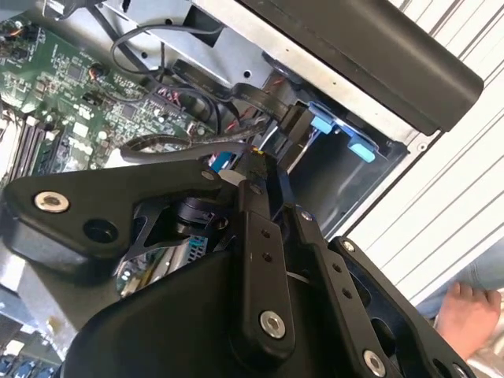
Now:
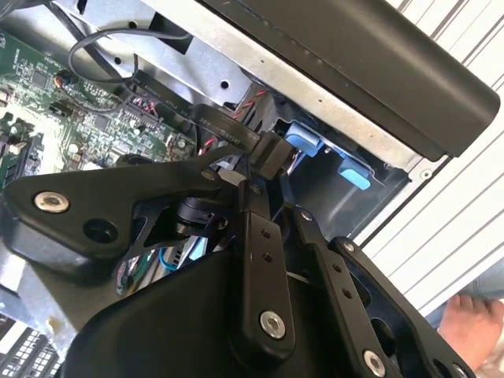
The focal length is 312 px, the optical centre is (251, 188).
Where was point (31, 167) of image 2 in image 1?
[63, 153]
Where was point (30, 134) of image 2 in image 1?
[63, 122]
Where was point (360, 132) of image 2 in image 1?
[366, 111]
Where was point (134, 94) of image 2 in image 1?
[160, 85]
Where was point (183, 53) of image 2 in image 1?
[212, 46]
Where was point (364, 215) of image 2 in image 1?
[369, 185]
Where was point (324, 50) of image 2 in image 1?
[338, 41]
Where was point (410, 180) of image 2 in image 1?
[409, 152]
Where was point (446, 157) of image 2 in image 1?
[439, 131]
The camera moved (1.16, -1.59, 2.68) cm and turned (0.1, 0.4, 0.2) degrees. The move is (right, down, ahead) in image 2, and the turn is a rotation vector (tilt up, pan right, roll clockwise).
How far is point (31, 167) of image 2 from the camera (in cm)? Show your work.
In image 1: (63, 153)
Lens distortion: small
With the camera's turn undone = (63, 153) rotated by (-0.1, -0.4, -0.2) degrees = (60, 154)
Disparity in x = 60 - 31 = 29 px
Pixels from centre = 60 - 251 = -191 px
Depth = (focal length * move right - pixels from centre * move ahead) / disparity = (312 * 1.16 - (-191) * 2.68) / 29 = (361.92 - (-511.88)) / 29 = 873.8 / 29 = 30.1 cm
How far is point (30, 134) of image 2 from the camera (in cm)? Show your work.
In image 1: (63, 122)
Lens distortion: small
With the camera's turn undone = (63, 122) rotated by (-0.1, -0.4, -0.2) degrees = (60, 123)
Disparity in x = 60 - 30 = 30 px
Pixels from centre = 60 - 251 = -191 px
Depth = (focal length * move right - pixels from centre * move ahead) / disparity = (312 * 1.16 - (-191) * 2.68) / 30 = (361.92 - (-511.88)) / 30 = 873.8 / 30 = 29.1 cm
